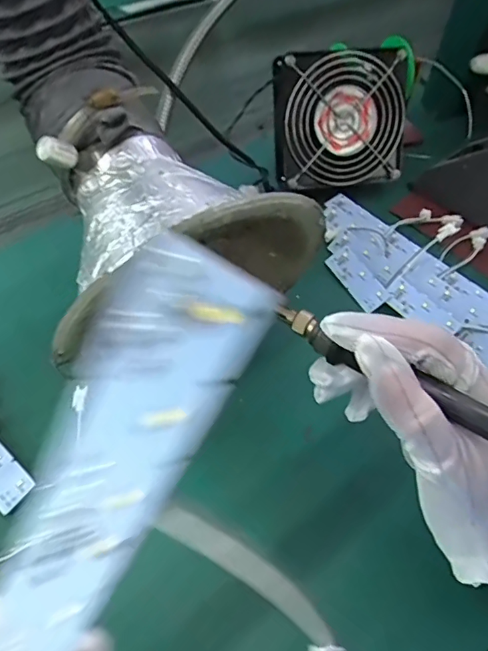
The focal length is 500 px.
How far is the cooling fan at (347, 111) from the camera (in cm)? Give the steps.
Edges: (337, 50), (337, 189)
Physical size ≈ 13.6 cm
Apparent size = 189 - 50 = 139 px
Distance from the camera = focal length * physical size / apparent size = 500 * 13.6 / 139 = 48.9 cm
